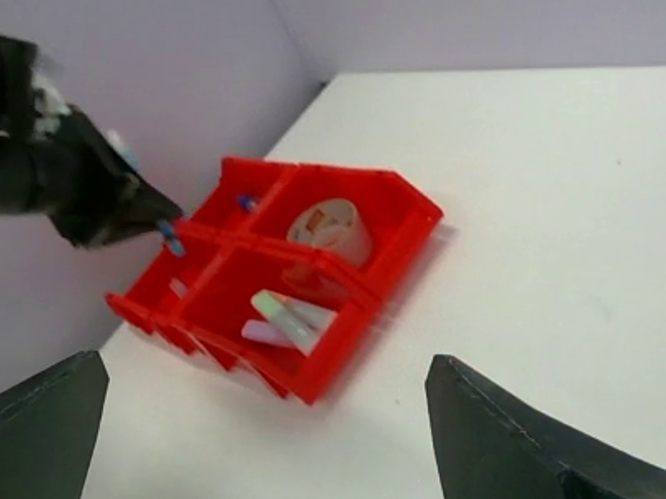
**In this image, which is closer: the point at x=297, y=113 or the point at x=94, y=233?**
point at x=94, y=233

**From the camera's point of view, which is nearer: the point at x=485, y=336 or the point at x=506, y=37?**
point at x=485, y=336

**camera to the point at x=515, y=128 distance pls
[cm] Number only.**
75.4

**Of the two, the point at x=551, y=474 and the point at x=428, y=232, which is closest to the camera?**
point at x=551, y=474

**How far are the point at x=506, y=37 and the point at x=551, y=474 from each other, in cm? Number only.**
79.9

